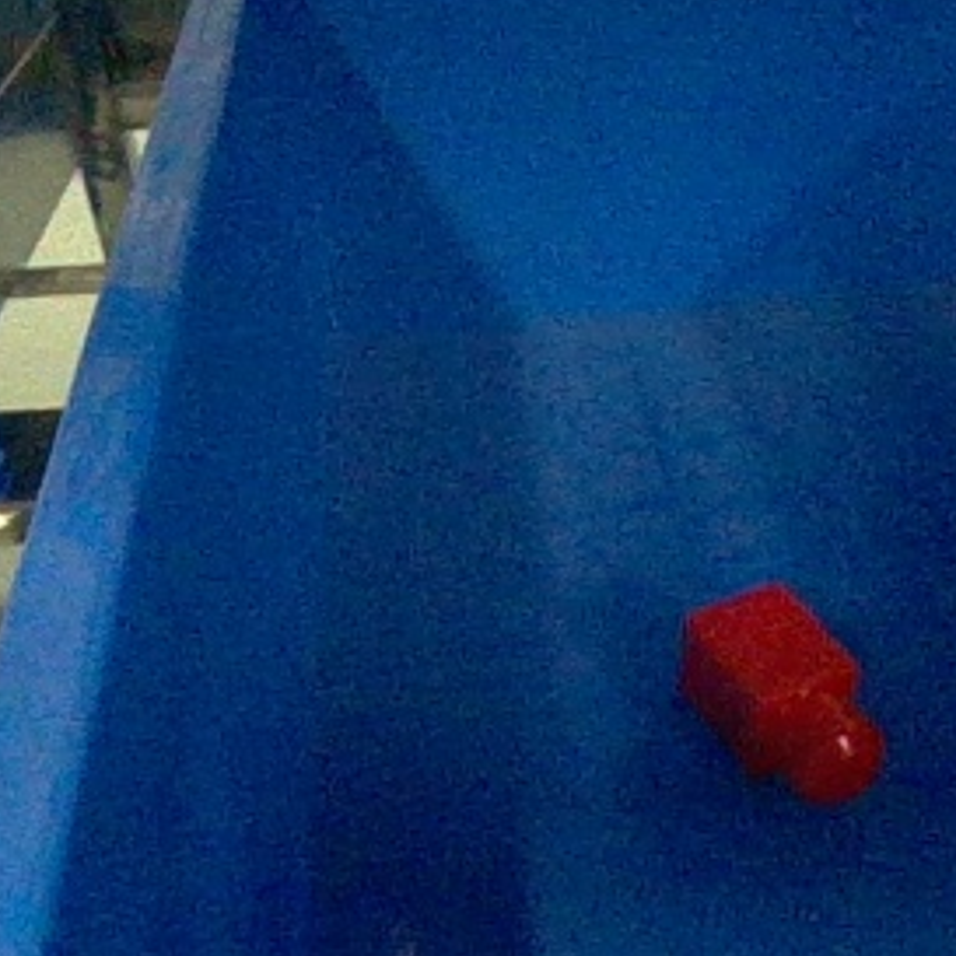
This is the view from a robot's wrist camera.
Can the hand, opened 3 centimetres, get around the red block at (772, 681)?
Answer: no
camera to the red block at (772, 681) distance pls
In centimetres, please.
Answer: It's 36.6 centimetres away.
